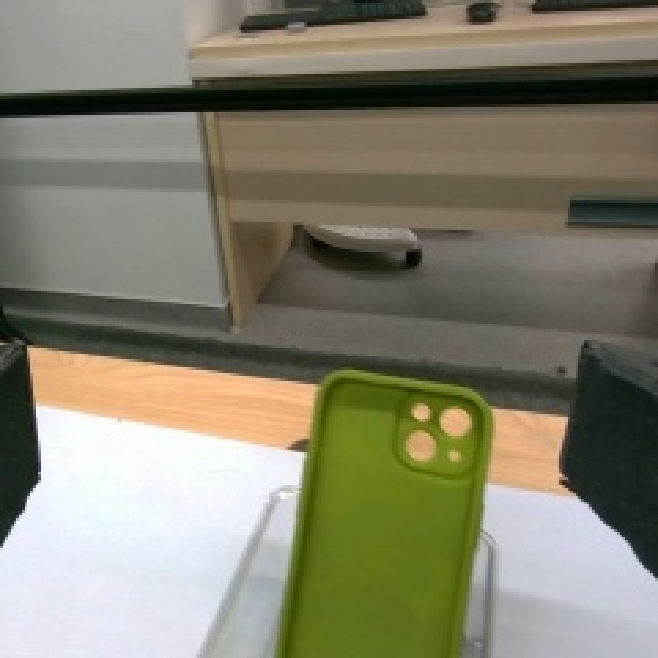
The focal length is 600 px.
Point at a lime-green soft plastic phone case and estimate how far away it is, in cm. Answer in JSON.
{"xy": [401, 434], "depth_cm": 26.3}
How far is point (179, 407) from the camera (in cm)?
48.8
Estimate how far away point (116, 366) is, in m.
0.544
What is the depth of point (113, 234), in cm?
165.0
